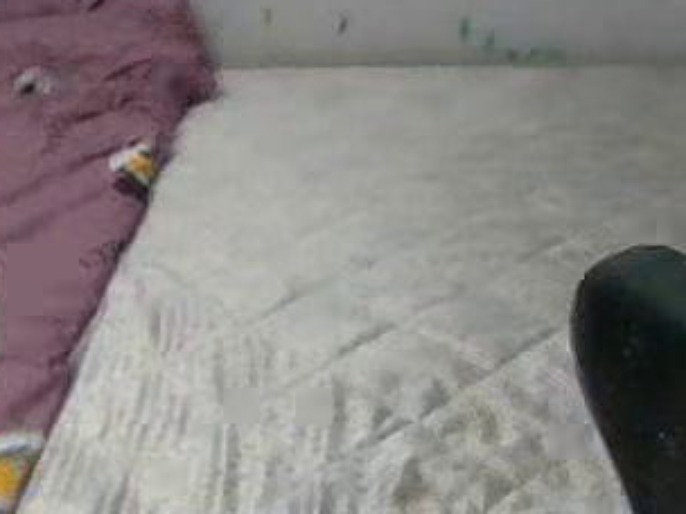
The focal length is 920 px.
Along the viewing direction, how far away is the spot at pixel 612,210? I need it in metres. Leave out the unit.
0.984

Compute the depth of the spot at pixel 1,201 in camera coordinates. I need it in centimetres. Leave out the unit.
95.0

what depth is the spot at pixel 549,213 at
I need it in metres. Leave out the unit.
0.979

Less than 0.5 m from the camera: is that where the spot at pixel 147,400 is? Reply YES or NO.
NO

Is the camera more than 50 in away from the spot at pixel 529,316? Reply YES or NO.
NO

